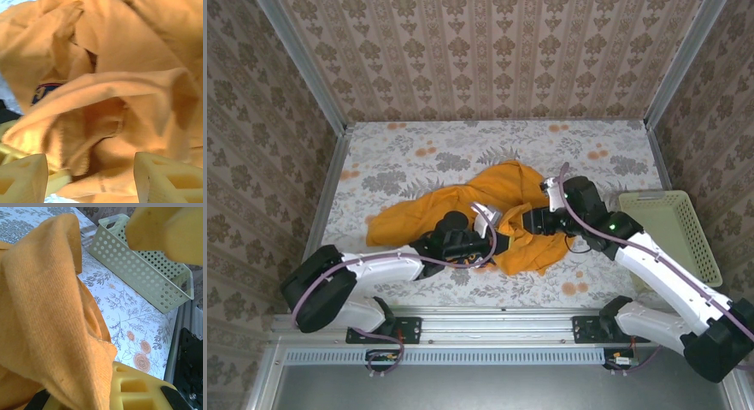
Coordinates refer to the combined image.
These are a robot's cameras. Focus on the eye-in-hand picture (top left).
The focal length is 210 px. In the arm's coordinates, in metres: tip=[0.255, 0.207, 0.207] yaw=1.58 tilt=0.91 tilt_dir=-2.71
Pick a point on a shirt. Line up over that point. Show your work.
Shirt: at (129, 94)
Going straight down, the gripper lands at: (160, 161)
Gap right in the picture ≈ 0.013 m, after correcting for the viewing angle (in raw pixels, the point is left of the landing spot)
Gap up in the picture ≈ 0.037 m
Picture right, in the arm's axes = (cos(yaw), sin(yaw)) = (cos(1.58), sin(1.58)) = (-0.009, 1.000)
Picture up, in the arm's axes = (-sin(yaw), cos(yaw)) = (-1.000, -0.009)
Move = gap right × picture right + gap up × picture up = 0.013 × (-0.009, 1.000) + 0.037 × (-1.000, -0.009) = (-0.037, 0.013) m
Target = tip + move = (0.255, 0.207) + (-0.037, 0.013) = (0.218, 0.220) m
Distance to move = √((-0.037)² + 0.013²) = 0.039 m
Lined up to begin with (within 0.02 m)? 0.039 ≥ 0.02, so no
